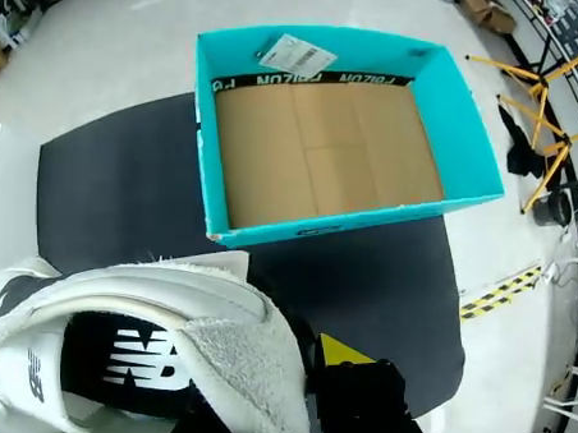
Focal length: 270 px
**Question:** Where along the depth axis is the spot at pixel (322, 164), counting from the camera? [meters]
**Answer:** ~0.44 m

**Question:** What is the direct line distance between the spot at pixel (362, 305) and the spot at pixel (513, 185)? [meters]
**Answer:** ~1.82 m

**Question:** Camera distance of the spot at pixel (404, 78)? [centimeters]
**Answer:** ~46 cm

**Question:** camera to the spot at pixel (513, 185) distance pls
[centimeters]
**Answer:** ~142 cm

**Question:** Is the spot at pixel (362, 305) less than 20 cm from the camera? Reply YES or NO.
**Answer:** NO

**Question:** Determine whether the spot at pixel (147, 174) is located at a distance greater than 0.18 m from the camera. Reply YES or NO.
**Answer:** YES

